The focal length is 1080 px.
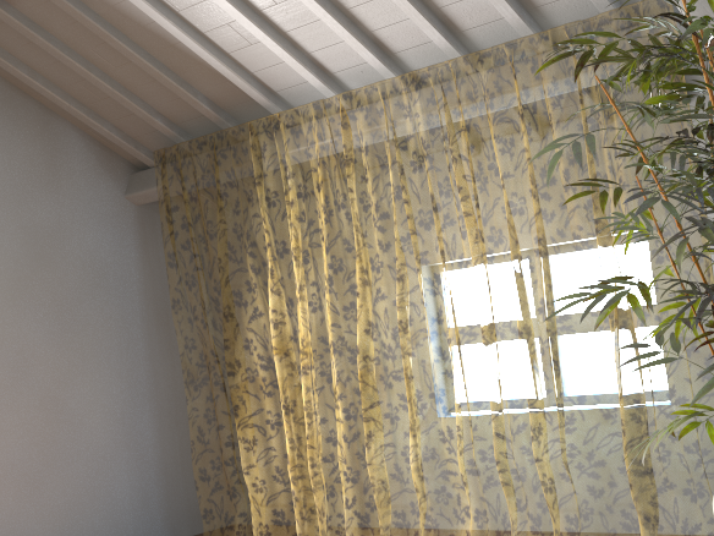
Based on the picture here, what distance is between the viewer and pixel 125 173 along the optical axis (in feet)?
24.4

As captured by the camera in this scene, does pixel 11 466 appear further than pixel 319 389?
No

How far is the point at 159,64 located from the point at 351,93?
911 cm

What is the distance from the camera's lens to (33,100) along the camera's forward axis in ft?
22.7

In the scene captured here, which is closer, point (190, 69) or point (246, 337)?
point (190, 69)

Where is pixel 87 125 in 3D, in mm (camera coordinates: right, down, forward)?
(-1791, -946, 7128)

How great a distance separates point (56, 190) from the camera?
274 inches

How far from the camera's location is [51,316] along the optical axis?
681 centimetres

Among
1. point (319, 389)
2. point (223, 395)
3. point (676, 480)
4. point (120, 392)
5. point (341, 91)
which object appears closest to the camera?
point (341, 91)

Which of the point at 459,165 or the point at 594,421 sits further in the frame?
the point at 459,165

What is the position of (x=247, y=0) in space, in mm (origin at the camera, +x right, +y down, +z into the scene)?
(-573, -1398, 5633)

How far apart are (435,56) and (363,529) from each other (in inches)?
416

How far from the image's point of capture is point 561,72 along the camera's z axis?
1296cm

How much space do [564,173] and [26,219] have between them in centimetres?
665

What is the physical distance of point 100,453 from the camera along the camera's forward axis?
697 centimetres

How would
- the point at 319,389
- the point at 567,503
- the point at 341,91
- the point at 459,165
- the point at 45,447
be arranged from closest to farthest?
the point at 341,91
the point at 45,447
the point at 567,503
the point at 319,389
the point at 459,165

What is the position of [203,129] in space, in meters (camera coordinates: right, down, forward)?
(-0.98, -0.89, 6.90)

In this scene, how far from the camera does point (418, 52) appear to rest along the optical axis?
5.79 meters

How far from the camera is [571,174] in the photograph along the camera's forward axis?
1323 centimetres

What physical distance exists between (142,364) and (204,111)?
185 centimetres

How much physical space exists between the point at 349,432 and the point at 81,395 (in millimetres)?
8928

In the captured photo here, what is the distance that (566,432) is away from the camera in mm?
13134

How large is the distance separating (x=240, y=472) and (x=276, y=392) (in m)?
1.81
